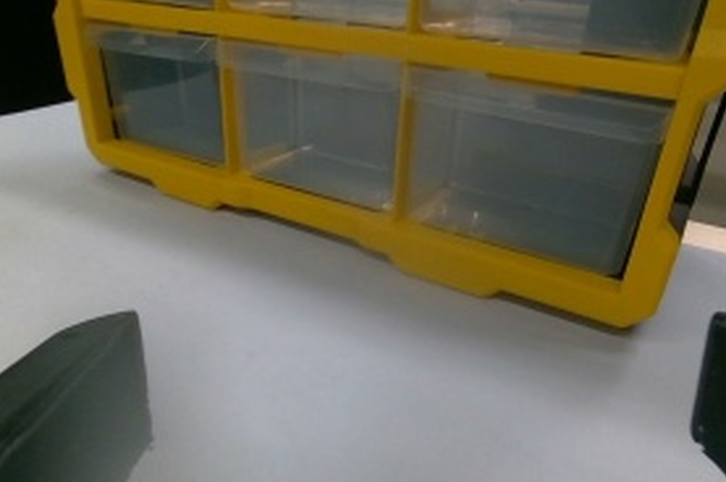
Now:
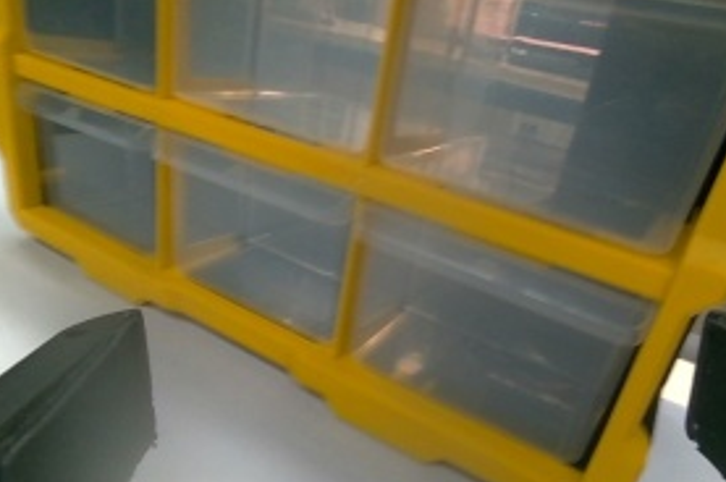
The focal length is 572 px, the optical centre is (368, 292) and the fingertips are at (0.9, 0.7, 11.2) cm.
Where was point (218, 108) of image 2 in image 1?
[270, 11]
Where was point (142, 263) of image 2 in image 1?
[213, 171]
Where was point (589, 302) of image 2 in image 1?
[614, 114]
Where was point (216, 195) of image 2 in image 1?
[272, 99]
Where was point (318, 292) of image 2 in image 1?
[372, 180]
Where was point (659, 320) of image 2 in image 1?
[676, 115]
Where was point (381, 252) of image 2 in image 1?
[428, 105]
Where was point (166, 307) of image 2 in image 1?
[238, 207]
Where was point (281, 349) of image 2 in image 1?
[347, 222]
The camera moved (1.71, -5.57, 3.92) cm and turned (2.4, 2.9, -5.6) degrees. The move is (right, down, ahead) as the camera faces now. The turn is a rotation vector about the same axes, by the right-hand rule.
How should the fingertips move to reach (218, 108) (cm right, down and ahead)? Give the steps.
Same point in image 1: (270, 11)
Lens distortion: small
Corrected for the turn = (270, 11) rotated by (-2.4, -2.9, 5.6) degrees = (269, 28)
Disparity in y = 28 - 108 = -80 px
Pixels from centre = 28 - 292 = -264 px
Depth = (focal length * move down - pixels from centre * move ahead) / disparity = (572 * (-5.57) - (-264) * 3.92) / (-80) = (-3186.04 - (-1034.88)) / (-80) = -2151.16 / (-80) = 26.9 cm
Right of the camera = (x - centre x) * depth / focal length = (218 - 368) * 26.9 / 572 = -7.1 cm
Down from the camera = (y - centre y) * depth / focal length = (108 - 292) * 26.9 / 572 = -8.7 cm
Offset = (right, down, depth) - fingertips = (-7.1, -8.7, 26.9) - (0.9, 0.7, 11.2) = (-8.0, -9.4, 15.7) cm
Between the fingers? no
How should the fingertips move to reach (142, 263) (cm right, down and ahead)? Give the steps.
Same point in image 1: (213, 171)
Lens distortion: small
Corrected for the turn = (213, 171) rotated by (-2.4, -2.9, 5.6) degrees = (195, 178)
Disparity in y = 178 - 263 = -85 px
Pixels from centre = 178 - 292 = -114 px
Depth = (focal length * move down - pixels from centre * move ahead) / disparity = (572 * (-5.57) - (-114) * 3.92) / (-85) = (-3186.04 - (-446.88)) / (-85) = -2739.16 / (-85) = 32.2 cm
Right of the camera = (x - centre x) * depth / focal length = (142 - 368) * 32.2 / 572 = -12.7 cm
Down from the camera = (y - centre y) * depth / focal length = (263 - 292) * 32.2 / 572 = -1.6 cm
Offset = (right, down, depth) - fingertips = (-12.7, -1.6, 32.2) - (0.9, 0.7, 11.2) = (-13.6, -2.3, 21.0) cm
Between the fingers? no
